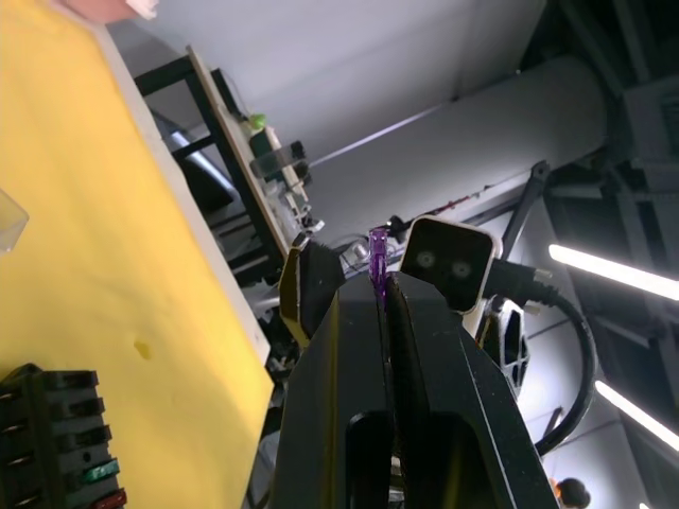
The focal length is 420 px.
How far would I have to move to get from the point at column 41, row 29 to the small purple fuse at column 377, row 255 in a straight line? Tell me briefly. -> ~0.481 m
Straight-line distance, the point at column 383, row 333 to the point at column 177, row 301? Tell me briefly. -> Best guess: 0.400 m.
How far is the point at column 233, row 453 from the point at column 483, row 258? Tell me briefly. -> 0.324 m
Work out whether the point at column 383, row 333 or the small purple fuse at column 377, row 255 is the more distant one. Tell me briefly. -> My answer is the small purple fuse at column 377, row 255.
